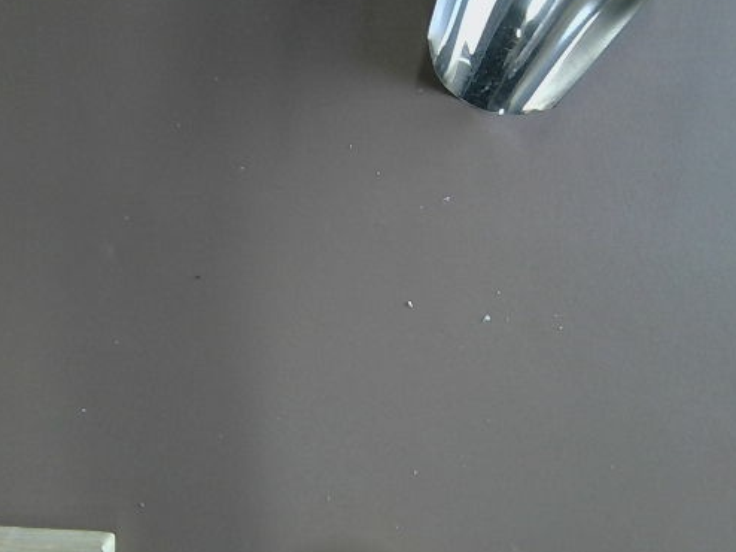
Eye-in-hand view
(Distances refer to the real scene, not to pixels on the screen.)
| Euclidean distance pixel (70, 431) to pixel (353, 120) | 21.2 cm |
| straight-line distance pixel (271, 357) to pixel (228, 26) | 16.3 cm |
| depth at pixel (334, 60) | 33.1 cm |
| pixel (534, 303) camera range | 35.1 cm |
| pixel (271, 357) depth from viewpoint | 34.8 cm |
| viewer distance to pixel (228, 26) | 32.6 cm |
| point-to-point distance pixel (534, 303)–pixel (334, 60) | 15.6 cm |
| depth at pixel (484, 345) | 35.2 cm |
